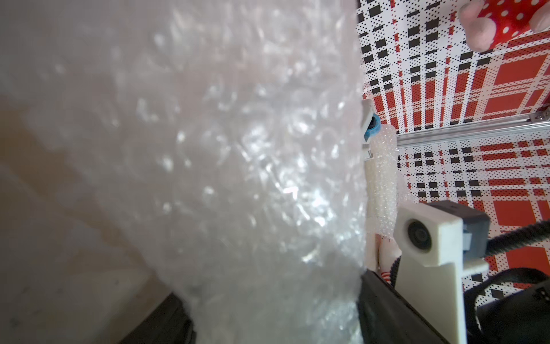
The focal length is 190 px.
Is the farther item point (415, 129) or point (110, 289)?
point (415, 129)

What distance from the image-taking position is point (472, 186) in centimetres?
62.9

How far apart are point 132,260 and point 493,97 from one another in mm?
837

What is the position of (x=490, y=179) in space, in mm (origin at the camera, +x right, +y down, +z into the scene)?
(670, 28, 601)

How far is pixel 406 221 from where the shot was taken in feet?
0.505

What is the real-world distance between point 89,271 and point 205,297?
4.3 cm

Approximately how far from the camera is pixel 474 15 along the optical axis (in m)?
0.366

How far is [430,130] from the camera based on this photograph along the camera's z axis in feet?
2.285

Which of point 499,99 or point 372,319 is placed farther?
point 499,99

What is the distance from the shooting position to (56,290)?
0.206ft

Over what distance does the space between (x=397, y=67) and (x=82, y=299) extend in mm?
680

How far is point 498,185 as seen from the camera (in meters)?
0.587

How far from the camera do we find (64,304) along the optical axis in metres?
0.064

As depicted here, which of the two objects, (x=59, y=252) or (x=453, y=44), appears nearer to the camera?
(x=59, y=252)

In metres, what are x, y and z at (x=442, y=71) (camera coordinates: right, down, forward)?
(0.441, -0.245, 0.511)

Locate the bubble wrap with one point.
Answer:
(237, 179)

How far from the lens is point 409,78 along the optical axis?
0.547 meters

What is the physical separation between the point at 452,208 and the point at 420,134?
28.19 inches
